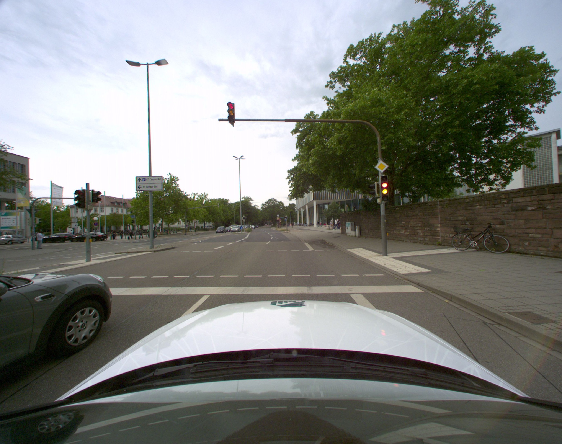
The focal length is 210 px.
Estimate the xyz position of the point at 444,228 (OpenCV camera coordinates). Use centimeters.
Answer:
(779, 39, 1029)

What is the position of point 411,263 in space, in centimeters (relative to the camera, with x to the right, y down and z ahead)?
(428, 143, 709)

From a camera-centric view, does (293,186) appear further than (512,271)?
Yes

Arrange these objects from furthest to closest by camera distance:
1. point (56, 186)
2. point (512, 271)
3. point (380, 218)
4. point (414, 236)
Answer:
point (56, 186), point (380, 218), point (414, 236), point (512, 271)

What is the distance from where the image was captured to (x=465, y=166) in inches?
584

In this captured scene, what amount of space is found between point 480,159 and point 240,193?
110ft

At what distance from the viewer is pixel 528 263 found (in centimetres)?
592

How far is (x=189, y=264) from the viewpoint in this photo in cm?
813

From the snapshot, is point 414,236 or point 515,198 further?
point 414,236

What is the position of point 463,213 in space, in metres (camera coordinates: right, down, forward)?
(7.88, -0.31, 9.30)

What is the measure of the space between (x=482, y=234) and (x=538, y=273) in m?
3.73

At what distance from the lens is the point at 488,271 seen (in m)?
5.49

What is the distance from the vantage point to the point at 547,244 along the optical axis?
21.7 ft

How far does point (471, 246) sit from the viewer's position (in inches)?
355

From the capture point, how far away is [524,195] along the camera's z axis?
23.5 feet

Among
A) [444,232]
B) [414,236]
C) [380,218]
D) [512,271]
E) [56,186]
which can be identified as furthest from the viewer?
[56,186]

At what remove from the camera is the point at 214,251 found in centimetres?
1184

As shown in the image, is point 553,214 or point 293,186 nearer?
point 553,214

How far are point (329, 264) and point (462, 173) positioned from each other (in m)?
15.3

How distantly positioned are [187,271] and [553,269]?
1001 centimetres

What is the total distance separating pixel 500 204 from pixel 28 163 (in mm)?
82348

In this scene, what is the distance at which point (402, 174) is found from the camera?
15063 mm

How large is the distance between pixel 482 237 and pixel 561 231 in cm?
217
